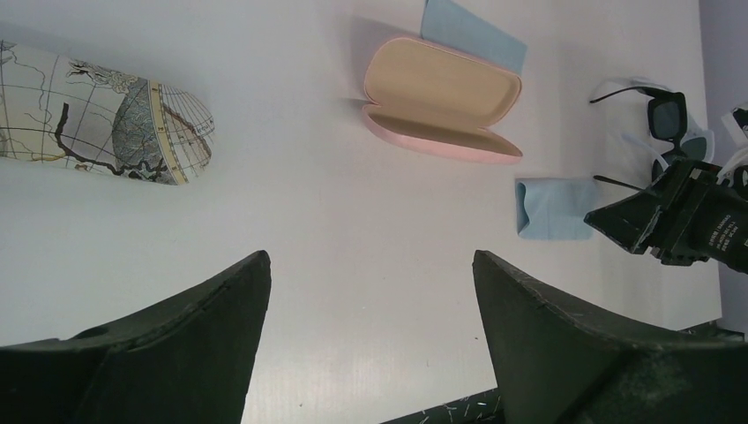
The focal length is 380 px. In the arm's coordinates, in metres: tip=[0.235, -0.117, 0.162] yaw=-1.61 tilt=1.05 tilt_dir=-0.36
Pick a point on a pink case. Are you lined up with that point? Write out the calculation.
Pink case: pixel (440, 94)
Where the gripper would land, going straight down: (275, 254)
Offset right in the picture ≈ 0.141 m
Offset up in the picture ≈ 0.143 m
Picture right, in the arm's axes = (cos(yaw), sin(yaw)) = (cos(-1.61), sin(-1.61)) = (-0.039, -0.999)
Picture up, in the arm's axes = (-sin(yaw), cos(yaw)) = (0.999, -0.039)
Move = offset right * picture right + offset up * picture up = 0.141 * (-0.039, -0.999) + 0.143 * (0.999, -0.039) = (0.137, -0.146) m
Goal = tip + move = (0.235, -0.117) + (0.137, -0.146) = (0.372, -0.263) m
Distance to move = sqrt(0.137^2 + (-0.146)^2) = 0.200 m
Lined up (within 0.02 m)? 0.200 >= 0.02, so no
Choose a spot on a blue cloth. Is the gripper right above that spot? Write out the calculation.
Blue cloth: pixel (452, 26)
Where the gripper would land, going straight down: (275, 254)
Offset right in the picture ≈ 0.172 m
Offset up in the picture ≈ 0.226 m
Picture right, in the arm's axes = (cos(yaw), sin(yaw)) = (cos(-1.61), sin(-1.61)) = (-0.039, -0.999)
Picture up, in the arm's axes = (-sin(yaw), cos(yaw)) = (0.999, -0.039)
Move = offset right * picture right + offset up * picture up = 0.172 * (-0.039, -0.999) + 0.226 * (0.999, -0.039) = (0.219, -0.181) m
Goal = tip + move = (0.235, -0.117) + (0.219, -0.181) = (0.454, -0.298) m
Distance to move = sqrt(0.219^2 + (-0.181)^2) = 0.284 m
Lined up (within 0.02 m)? 0.284 >= 0.02, so no
